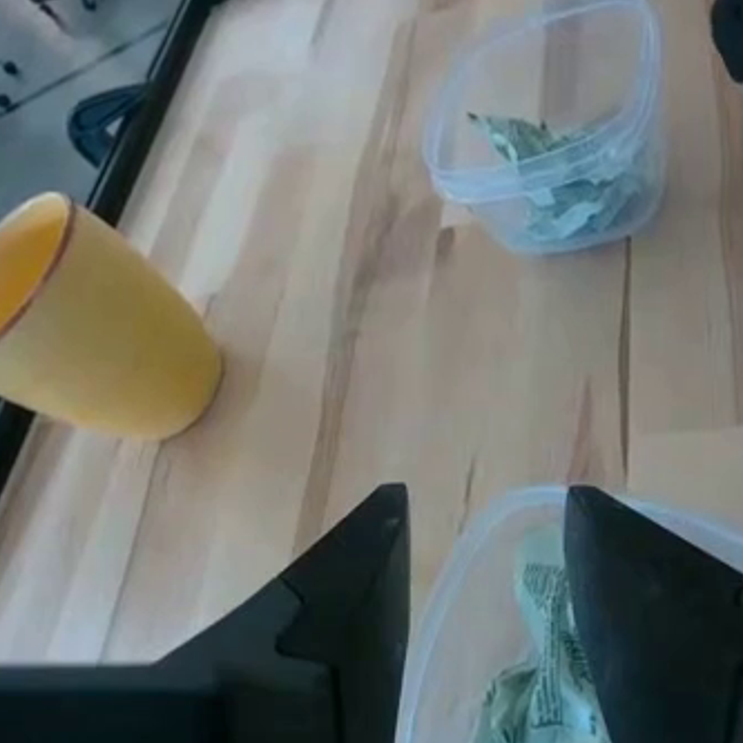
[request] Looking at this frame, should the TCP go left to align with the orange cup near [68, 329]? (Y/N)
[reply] Y
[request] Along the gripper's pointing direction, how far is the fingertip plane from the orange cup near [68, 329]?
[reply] 0.176 meters forward.
